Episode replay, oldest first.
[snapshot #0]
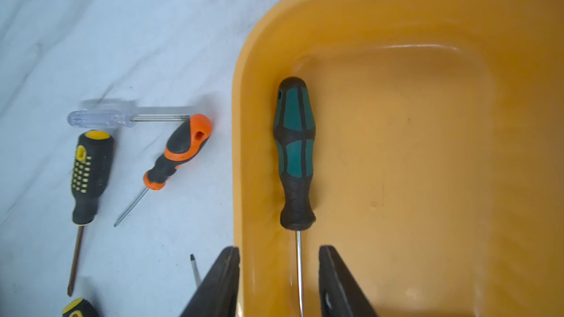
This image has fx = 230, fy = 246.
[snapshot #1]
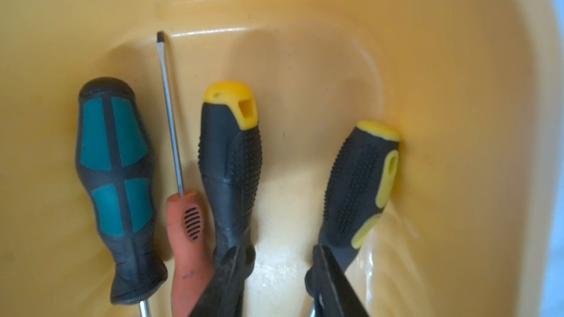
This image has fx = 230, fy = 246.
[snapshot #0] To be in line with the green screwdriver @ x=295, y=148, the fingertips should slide 0.9 cm to the right.
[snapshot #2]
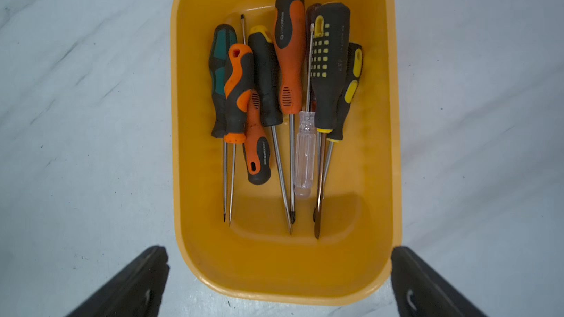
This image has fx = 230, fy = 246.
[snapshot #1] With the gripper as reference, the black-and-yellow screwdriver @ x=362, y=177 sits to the right.
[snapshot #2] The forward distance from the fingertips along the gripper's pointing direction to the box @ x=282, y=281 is 4.8 cm.
